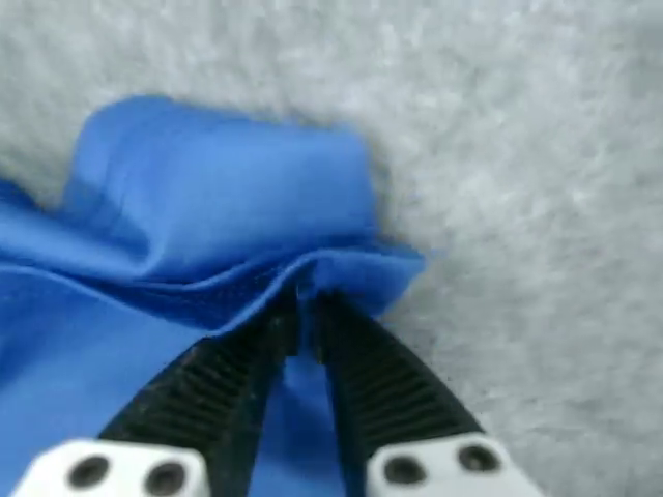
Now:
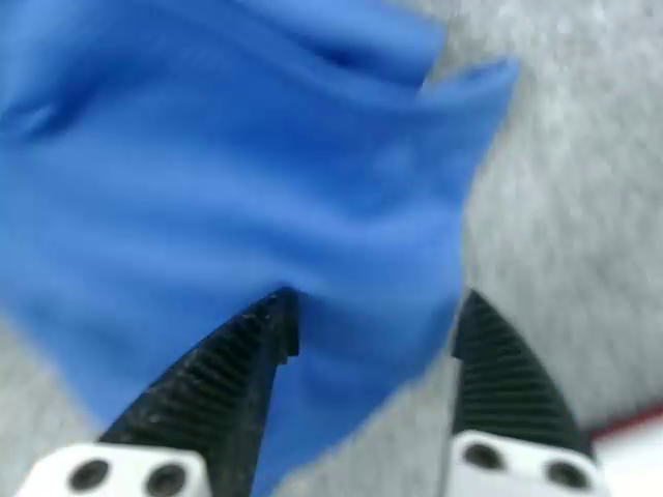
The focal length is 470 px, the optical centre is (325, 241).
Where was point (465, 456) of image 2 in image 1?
on the gripper
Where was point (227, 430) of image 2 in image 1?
on the gripper
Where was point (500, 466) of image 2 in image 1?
on the gripper
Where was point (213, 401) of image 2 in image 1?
on the gripper
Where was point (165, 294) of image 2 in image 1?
hidden
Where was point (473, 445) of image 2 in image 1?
on the gripper
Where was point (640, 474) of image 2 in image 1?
out of view
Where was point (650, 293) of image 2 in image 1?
[634, 429]
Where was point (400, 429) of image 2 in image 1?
out of view
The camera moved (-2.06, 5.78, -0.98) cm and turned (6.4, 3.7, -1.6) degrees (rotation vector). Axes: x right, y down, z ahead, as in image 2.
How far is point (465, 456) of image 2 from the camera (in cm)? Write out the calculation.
Same point in image 1: it moves with the camera, so can't triangulate
Depth: about 7.5 cm
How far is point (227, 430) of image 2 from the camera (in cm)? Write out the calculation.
Same point in image 1: it moves with the camera, so can't triangulate
Depth: about 8.6 cm
